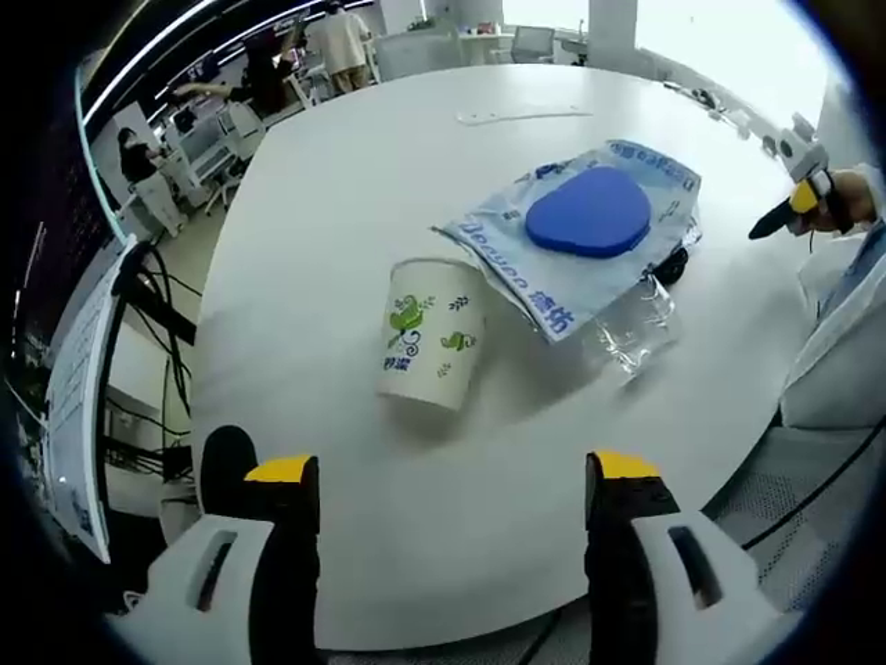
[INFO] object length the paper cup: 80 millimeters
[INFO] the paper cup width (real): 56 millimeters
